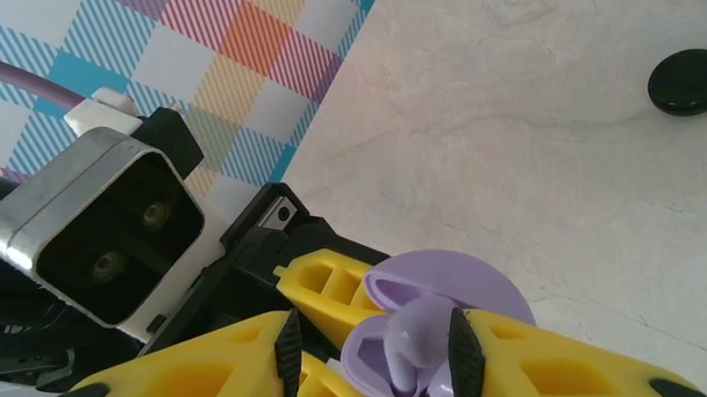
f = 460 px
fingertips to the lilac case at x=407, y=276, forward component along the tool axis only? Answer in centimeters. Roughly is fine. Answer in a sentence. In the gripper's forward direction, the gap from the tips to the lilac case at x=407, y=276 measures 2 cm.
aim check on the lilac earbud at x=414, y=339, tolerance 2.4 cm yes
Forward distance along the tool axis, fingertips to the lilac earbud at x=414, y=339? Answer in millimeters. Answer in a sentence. The forward offset of the lilac earbud at x=414, y=339 from the gripper's fingertips along the gripper's pointing direction is 6 mm.
